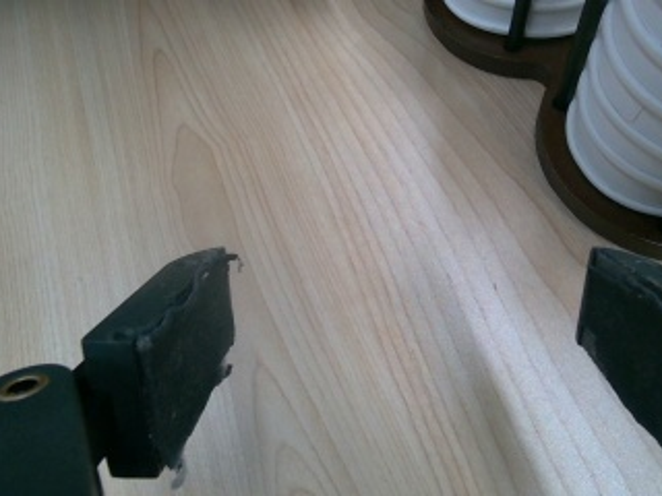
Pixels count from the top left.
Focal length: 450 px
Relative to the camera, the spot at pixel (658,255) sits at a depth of 6.0 inches.
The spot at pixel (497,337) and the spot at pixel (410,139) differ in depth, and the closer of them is the spot at pixel (497,337).
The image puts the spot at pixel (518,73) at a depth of 7.7 inches.
